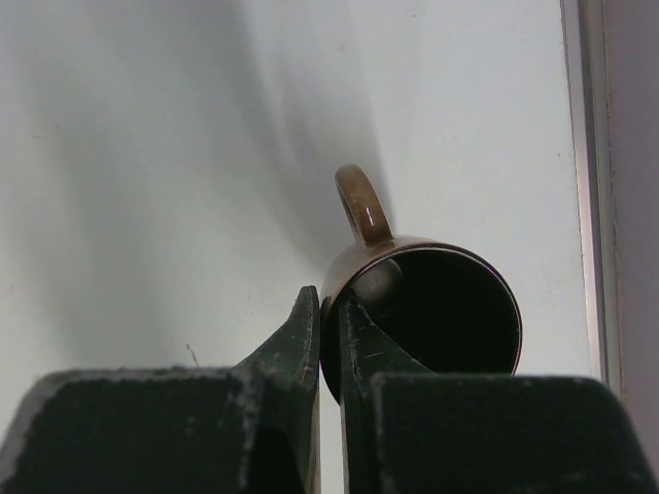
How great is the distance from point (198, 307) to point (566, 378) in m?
0.22

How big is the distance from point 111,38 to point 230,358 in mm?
179

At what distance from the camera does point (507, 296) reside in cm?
14.8

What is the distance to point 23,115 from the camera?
0.638ft

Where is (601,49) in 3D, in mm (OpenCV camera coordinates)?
(162, -121, 241)

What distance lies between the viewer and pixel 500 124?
227 mm

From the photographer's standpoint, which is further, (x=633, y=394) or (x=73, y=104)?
(x=633, y=394)

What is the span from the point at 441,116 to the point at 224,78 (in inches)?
4.59

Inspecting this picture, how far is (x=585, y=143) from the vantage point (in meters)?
0.24

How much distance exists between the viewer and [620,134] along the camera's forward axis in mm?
255

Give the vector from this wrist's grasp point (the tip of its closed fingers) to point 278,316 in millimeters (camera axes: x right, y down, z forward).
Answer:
(-31, 22, 86)

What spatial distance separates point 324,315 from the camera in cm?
11.2

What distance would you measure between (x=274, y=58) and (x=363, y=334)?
0.535 ft

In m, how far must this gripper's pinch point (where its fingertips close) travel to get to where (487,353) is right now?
0.07

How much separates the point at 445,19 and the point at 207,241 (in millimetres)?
173

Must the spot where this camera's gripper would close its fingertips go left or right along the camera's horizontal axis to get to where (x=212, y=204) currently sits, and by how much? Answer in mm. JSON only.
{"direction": "left", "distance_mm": 64}

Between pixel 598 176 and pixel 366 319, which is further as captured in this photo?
pixel 598 176

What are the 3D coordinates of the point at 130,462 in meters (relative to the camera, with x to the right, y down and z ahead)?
(-0.015, 0.016, 0.030)

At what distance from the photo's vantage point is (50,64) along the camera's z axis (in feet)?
0.63

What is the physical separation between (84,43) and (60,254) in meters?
0.11

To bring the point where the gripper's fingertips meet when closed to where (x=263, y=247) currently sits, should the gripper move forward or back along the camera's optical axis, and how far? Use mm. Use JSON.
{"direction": "forward", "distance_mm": 76}

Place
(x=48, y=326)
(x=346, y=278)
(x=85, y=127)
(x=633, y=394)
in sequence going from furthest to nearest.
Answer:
(x=633, y=394) > (x=48, y=326) > (x=85, y=127) > (x=346, y=278)

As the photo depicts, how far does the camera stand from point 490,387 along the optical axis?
0.109 feet

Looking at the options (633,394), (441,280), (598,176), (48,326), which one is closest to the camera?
(441,280)

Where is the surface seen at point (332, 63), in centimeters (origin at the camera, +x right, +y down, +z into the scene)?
(-0.1, -9.6, 20.7)

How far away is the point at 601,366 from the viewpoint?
287 mm

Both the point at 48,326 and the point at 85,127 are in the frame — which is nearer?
the point at 85,127
